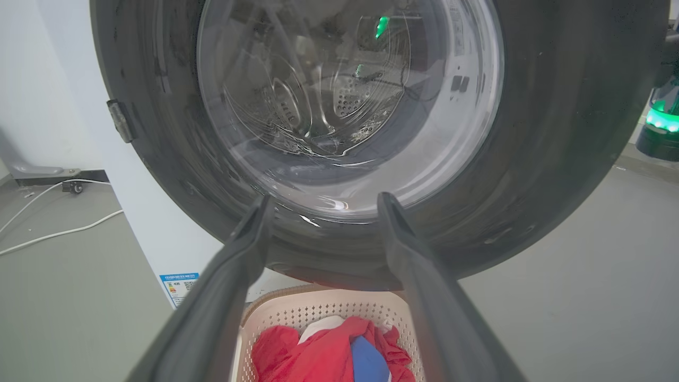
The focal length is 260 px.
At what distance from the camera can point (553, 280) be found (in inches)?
26.73

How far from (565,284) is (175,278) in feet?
3.063

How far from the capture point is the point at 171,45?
0.268 m

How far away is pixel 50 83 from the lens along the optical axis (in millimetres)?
740

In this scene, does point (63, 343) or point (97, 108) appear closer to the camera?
point (97, 108)

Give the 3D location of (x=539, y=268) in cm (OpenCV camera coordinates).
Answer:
(56.9, 23.8, 71.3)

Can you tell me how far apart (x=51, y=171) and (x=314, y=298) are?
3.517 feet

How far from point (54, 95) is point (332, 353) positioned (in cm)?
108.1

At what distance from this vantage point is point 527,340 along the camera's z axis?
1.791 feet

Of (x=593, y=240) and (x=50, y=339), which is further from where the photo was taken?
(x=593, y=240)

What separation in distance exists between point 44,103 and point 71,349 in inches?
29.77

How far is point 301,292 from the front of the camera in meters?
0.457

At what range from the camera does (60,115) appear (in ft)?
2.620

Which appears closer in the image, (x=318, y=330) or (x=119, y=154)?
(x=119, y=154)

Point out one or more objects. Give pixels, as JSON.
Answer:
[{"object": "white cable", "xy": [52, 235]}]

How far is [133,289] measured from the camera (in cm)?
60.0

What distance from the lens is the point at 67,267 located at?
25.22 inches

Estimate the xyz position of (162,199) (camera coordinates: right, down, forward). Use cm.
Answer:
(-25.7, 2.4, 38.0)
